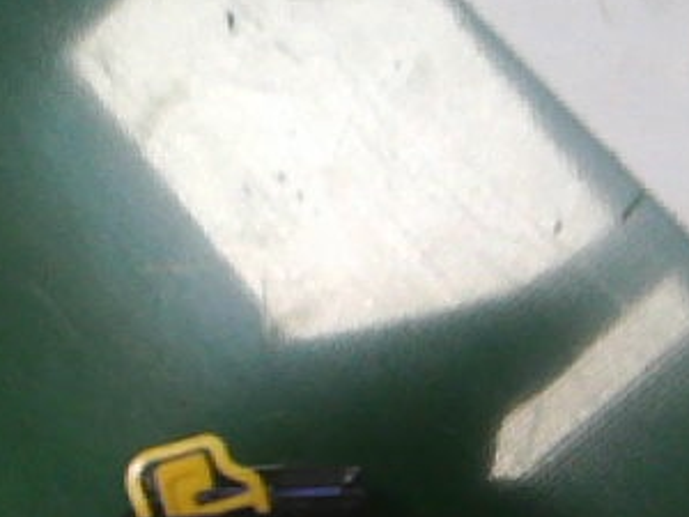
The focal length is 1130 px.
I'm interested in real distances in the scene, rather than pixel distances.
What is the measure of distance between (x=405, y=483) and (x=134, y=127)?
7.2 cm

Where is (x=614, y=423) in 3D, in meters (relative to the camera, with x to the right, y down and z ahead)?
(0.040, 0.025, 0.174)

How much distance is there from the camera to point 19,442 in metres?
0.179

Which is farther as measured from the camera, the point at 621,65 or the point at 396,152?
the point at 621,65

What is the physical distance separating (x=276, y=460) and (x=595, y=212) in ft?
0.201

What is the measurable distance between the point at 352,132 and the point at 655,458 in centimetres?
6.7

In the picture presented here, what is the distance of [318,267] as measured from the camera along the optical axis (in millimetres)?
179

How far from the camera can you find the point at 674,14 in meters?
0.250

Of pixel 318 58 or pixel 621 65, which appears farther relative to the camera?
pixel 621 65

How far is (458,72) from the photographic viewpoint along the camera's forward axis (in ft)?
0.593

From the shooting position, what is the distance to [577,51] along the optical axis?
0.250 metres

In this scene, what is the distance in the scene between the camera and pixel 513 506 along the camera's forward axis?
0.174 meters

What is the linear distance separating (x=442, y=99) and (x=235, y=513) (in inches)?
2.93

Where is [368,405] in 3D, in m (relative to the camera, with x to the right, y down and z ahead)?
(0.004, 0.023, 0.177)

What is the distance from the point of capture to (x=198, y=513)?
140 mm

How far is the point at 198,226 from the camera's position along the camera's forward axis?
0.181m

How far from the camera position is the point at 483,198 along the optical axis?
0.179m

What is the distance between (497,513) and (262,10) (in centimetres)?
8.7

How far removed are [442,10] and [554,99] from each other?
0.022 metres

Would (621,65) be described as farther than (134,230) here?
Yes

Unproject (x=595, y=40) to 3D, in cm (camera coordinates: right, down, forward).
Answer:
(5.2, -4.5, 25.0)
